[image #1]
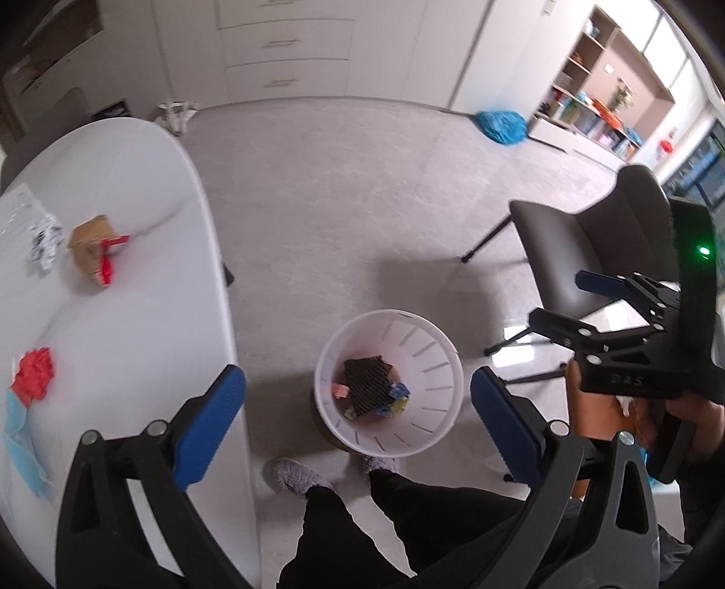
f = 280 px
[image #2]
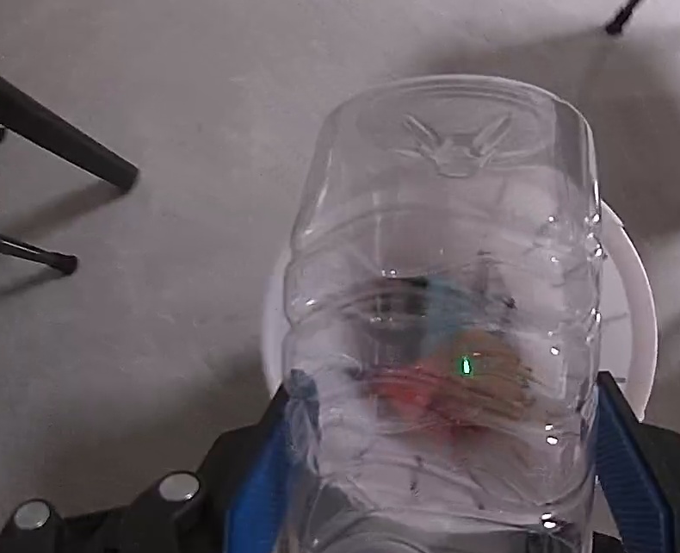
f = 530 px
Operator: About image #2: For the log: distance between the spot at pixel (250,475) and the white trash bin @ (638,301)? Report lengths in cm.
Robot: 30.8 centimetres
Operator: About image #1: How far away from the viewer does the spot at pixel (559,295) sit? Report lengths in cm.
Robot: 65.6 centimetres
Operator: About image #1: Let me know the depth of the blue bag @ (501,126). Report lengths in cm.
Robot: 159.5 centimetres
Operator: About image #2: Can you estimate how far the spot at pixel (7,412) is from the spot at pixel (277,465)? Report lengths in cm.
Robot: 109.0 centimetres
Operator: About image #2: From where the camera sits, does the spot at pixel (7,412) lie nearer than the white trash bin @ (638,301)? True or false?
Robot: false
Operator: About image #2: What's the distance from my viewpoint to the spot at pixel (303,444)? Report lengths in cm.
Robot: 10.7 centimetres
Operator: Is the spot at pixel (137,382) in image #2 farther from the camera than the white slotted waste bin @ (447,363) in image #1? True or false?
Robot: true
